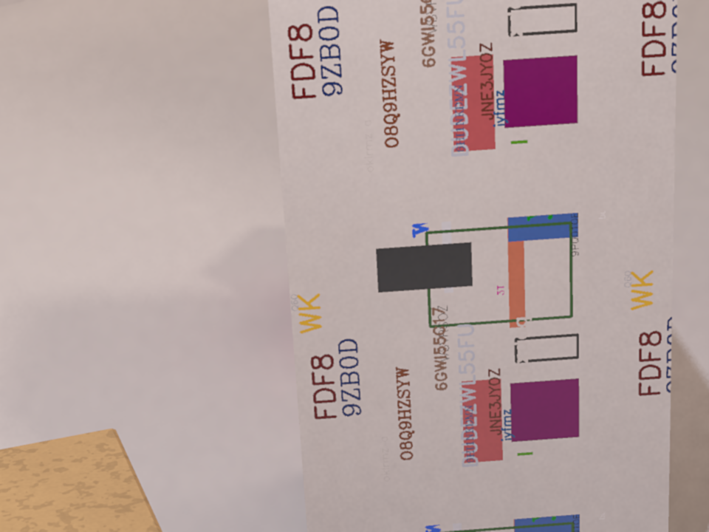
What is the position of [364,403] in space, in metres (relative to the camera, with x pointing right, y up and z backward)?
(0.002, -0.023, -0.250)

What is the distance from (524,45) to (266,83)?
0.496 m

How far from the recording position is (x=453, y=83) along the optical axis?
0.233m

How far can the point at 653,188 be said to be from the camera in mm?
240

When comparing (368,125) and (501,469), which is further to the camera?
(501,469)

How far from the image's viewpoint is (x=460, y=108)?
0.234m

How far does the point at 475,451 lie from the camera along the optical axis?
0.832 feet

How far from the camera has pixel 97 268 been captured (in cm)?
47.1

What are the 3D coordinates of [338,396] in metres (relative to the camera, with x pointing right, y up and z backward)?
(-0.003, -0.022, -0.249)

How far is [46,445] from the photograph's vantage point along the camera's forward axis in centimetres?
26.6

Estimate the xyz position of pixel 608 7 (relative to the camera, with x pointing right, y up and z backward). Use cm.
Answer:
(3.9, 4.0, -23.0)

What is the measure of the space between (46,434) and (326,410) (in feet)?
0.423

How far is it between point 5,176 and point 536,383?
1.233 ft

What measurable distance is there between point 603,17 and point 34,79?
568 mm

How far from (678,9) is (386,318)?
64.4 centimetres

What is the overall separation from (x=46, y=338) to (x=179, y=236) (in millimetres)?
91

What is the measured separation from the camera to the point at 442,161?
0.776 feet

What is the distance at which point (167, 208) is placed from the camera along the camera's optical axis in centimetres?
52.9

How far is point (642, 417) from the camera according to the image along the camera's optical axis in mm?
253
